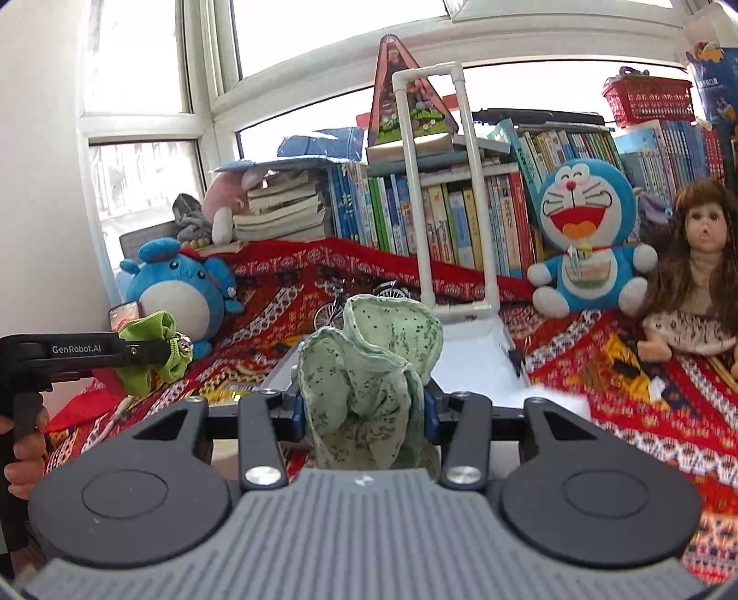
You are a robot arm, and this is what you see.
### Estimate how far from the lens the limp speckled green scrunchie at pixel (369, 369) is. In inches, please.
4.6 inches.

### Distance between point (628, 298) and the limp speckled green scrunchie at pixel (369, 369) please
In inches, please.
17.1 inches.

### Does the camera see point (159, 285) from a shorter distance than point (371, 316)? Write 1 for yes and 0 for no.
0

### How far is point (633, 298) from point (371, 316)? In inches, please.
16.6 inches.

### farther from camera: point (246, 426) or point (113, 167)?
Point (113, 167).

